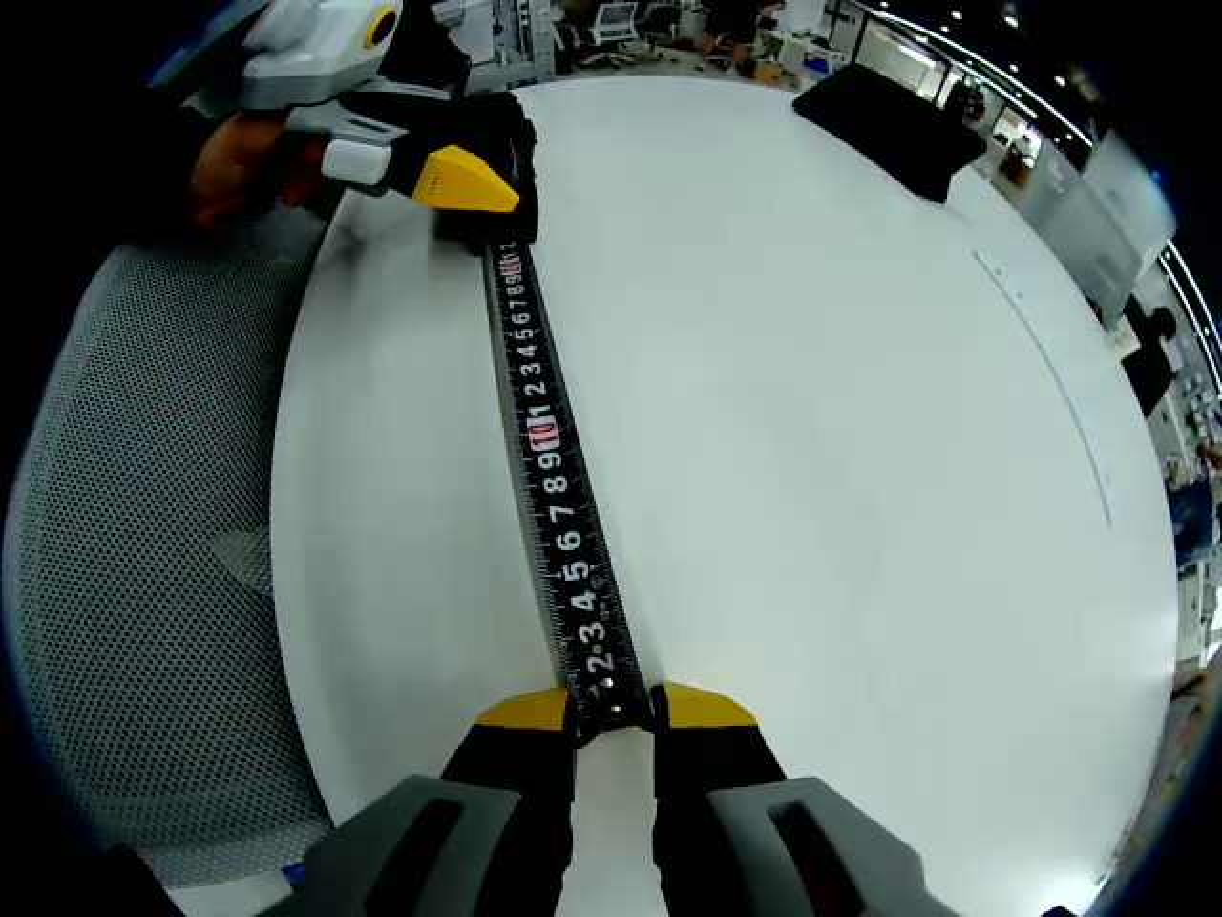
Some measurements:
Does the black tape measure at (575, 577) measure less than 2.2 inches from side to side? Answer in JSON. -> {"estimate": true}
